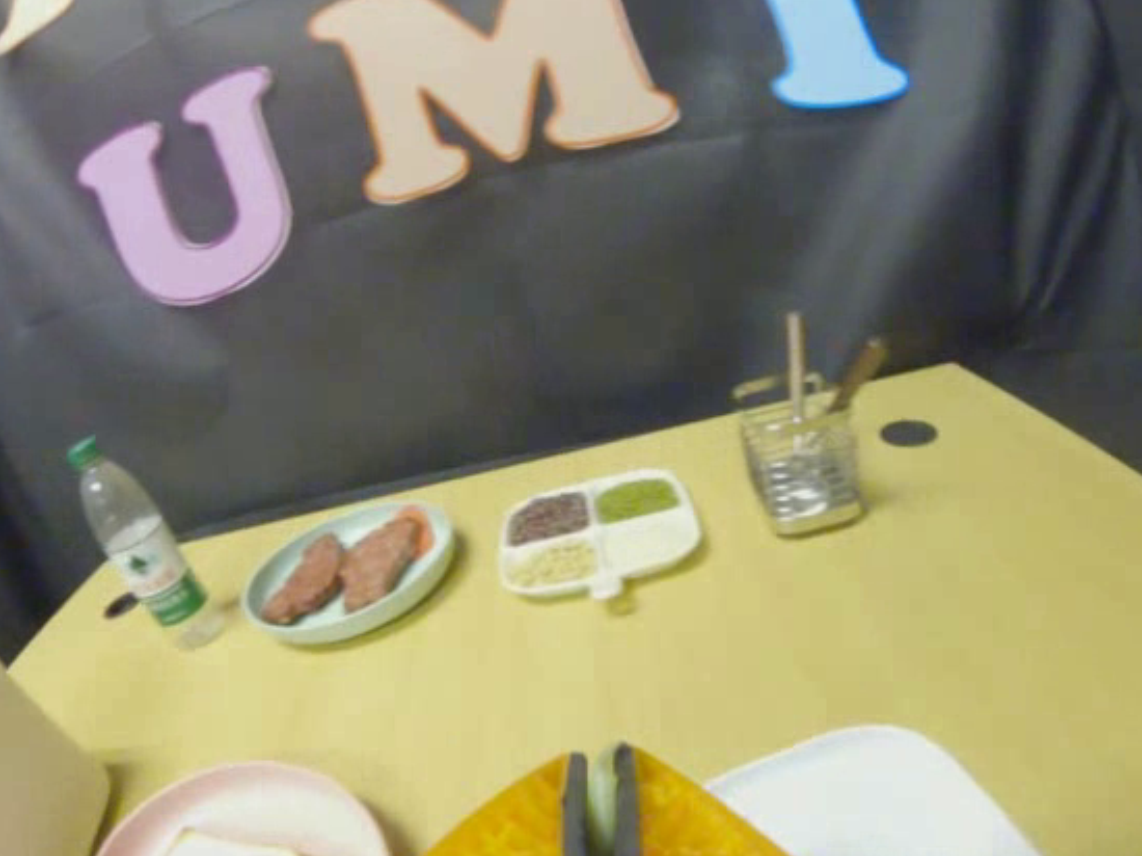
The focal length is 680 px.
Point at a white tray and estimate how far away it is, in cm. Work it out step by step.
Location: (644, 541)
Endpoints: (500, 565), (694, 513)
Size in pixels = sqrt((694 - 500)^2 + (565 - 513)^2) = 201 px
Actual size ≈ 16.6 cm
Distance = focal length * actual size / size in pixels = 680 * 16.6 / 201 = 56.2 cm
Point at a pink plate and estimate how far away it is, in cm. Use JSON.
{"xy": [256, 800], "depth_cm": 32.4}
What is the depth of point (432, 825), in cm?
32.1
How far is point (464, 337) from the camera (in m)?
0.797
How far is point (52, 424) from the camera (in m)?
0.788
